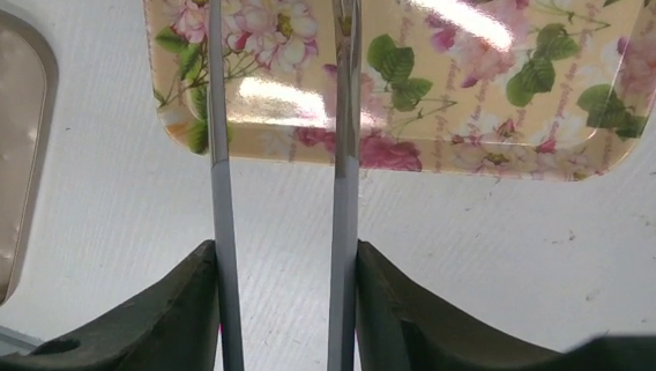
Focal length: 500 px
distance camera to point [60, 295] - 11.8 in
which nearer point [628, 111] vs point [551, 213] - point [628, 111]
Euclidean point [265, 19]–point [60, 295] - 8.5 in
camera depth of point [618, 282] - 10.9 in
